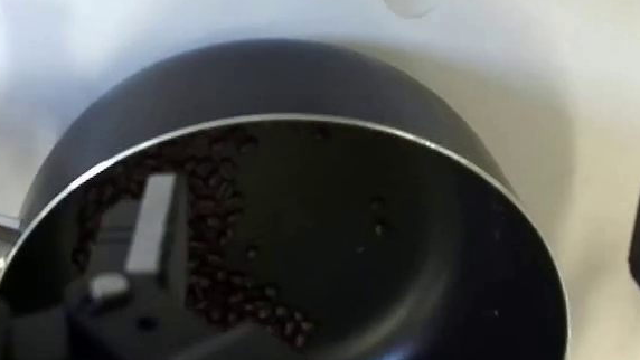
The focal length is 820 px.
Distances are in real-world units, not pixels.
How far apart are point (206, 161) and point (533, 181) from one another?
0.577 ft

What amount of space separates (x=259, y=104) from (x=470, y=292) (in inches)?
8.61

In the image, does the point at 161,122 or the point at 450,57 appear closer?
the point at 161,122

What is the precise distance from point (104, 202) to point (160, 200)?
0.292 m

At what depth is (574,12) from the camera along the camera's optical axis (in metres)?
0.404

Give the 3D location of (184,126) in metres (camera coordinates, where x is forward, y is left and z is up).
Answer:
(0.298, 0.050, 0.020)

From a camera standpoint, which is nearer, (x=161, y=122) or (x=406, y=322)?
(x=161, y=122)

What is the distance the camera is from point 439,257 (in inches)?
19.01

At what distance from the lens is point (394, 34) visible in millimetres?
397

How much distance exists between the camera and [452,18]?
396 mm

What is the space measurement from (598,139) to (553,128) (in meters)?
0.027

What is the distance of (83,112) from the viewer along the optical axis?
15.54 inches

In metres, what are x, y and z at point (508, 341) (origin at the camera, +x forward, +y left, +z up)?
(0.445, -0.097, -0.083)

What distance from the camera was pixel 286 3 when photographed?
381 millimetres

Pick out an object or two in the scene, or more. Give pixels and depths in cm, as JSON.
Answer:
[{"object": "pot held beans", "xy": [213, 201], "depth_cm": 44.3}]

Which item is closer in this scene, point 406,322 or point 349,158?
point 349,158

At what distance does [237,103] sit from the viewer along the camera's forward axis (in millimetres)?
306

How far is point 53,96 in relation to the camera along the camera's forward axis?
0.388 metres
